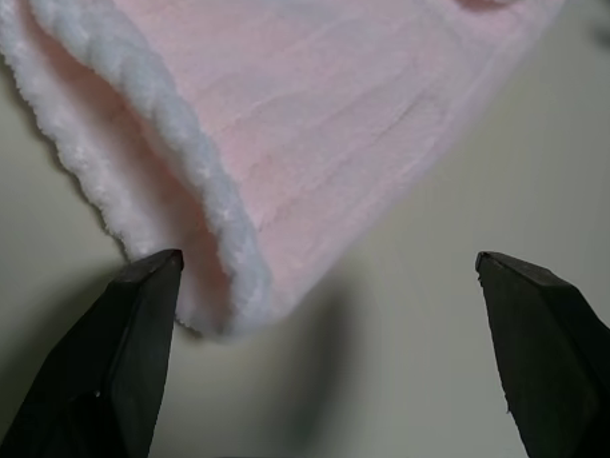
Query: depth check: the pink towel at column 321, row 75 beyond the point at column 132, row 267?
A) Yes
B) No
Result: A
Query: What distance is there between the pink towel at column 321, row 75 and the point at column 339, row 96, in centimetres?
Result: 0.8 centimetres
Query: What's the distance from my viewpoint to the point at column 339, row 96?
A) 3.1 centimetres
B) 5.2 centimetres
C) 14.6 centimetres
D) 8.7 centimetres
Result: C
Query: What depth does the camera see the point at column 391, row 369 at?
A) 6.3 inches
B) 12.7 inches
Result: A
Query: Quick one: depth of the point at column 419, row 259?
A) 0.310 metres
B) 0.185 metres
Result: B
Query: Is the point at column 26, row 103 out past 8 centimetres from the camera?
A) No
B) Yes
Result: B
